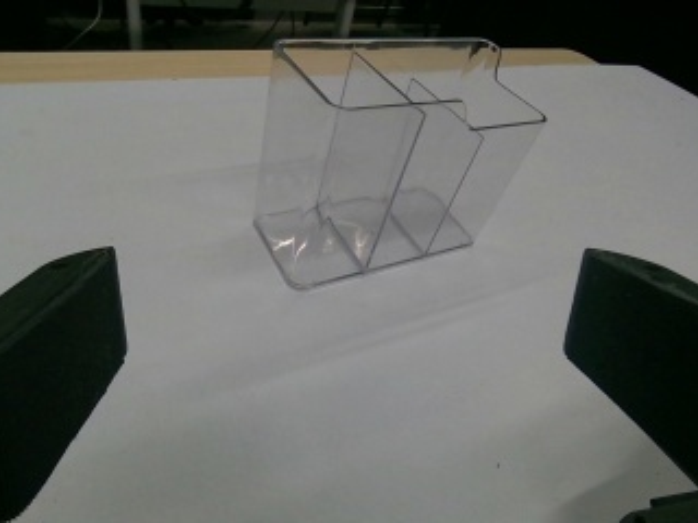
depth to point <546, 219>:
33.4 cm
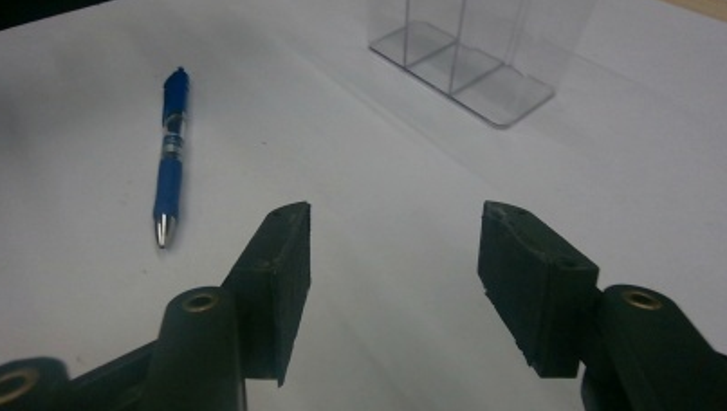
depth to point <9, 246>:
19.0 cm
